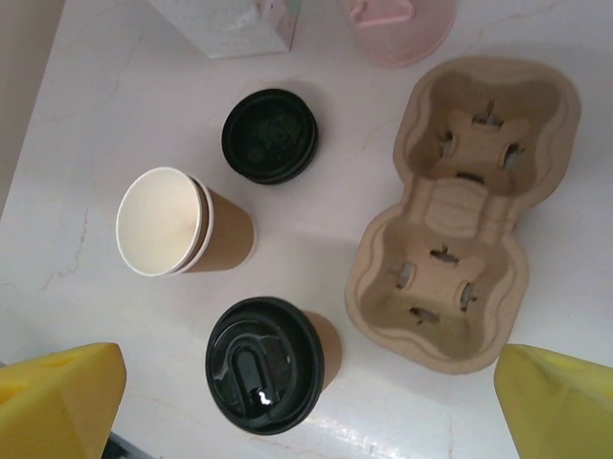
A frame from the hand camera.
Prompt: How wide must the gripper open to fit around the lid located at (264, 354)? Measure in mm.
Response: 79 millimetres

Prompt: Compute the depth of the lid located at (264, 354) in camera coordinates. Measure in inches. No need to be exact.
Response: 9 inches

